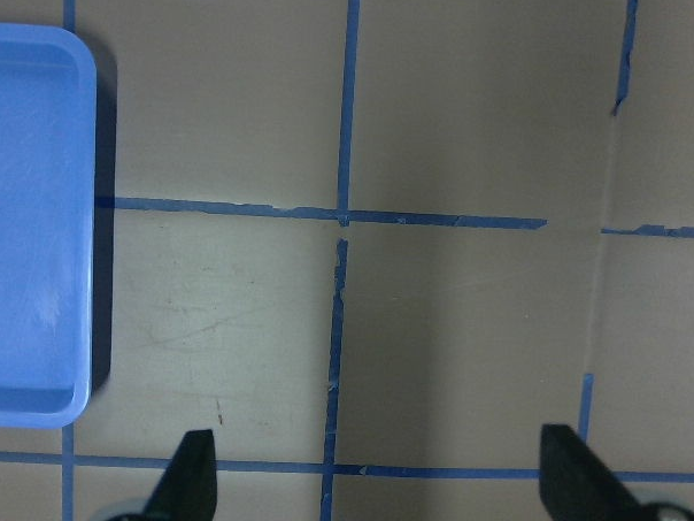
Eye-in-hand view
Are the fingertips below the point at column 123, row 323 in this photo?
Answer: Yes.
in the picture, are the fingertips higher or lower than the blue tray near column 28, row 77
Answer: Lower.
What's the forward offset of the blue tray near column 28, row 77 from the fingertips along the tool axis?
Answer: Around 30.7 cm.
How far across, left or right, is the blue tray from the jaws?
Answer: 27.1 cm to the left.
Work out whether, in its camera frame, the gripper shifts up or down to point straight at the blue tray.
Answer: Up.
